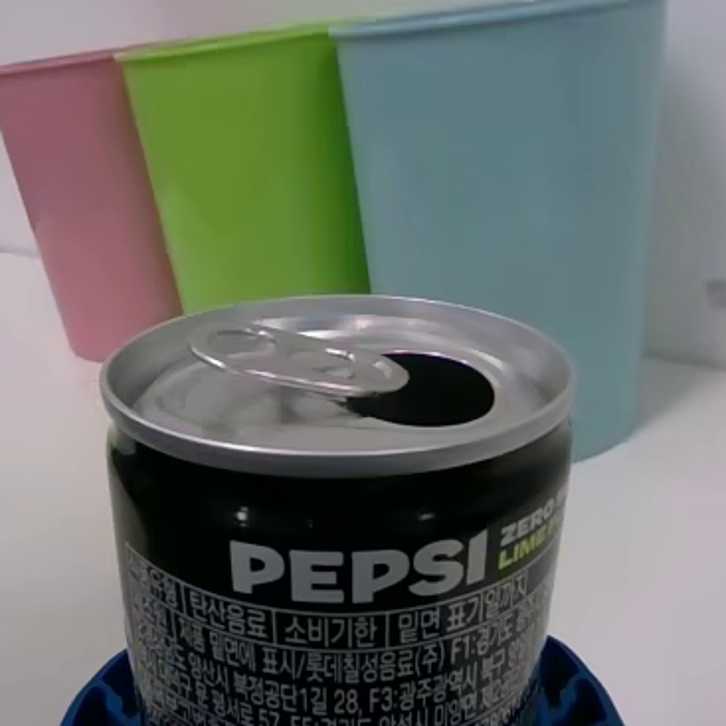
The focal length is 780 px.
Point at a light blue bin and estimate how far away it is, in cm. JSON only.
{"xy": [531, 163], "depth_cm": 34.0}
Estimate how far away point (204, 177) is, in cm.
45.1
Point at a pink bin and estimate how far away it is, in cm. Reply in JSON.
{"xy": [72, 145], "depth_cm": 53.6}
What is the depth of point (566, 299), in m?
0.37
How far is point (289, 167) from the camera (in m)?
0.45
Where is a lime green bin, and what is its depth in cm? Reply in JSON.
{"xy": [250, 167], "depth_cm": 44.3}
